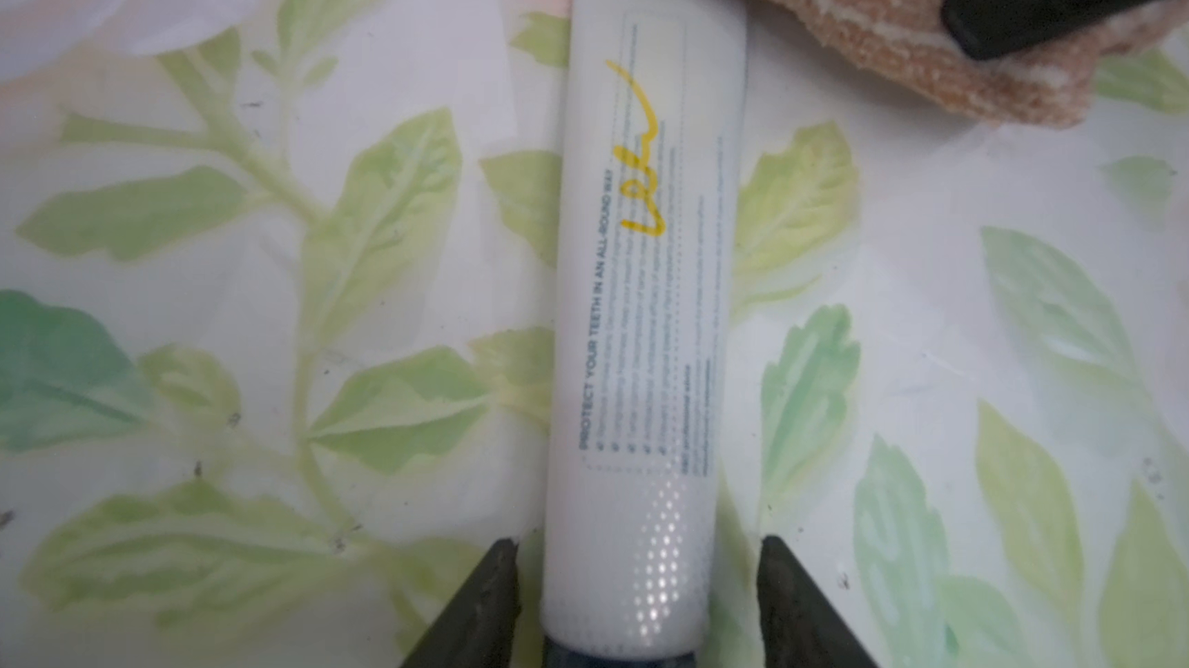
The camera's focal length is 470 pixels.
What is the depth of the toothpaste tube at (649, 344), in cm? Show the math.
Real size ≈ 3.4 cm
Opposite edges: (556, 338), (722, 349)
Apparent size = sqrt((722 - 556)^2 + (349 - 338)^2) = 166 px
Depth = focal length * real size / apparent size = 470 * 3.4 / 166 = 9.6 cm
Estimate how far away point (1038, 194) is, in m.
0.13
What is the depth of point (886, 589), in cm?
10.2
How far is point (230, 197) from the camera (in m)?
0.11
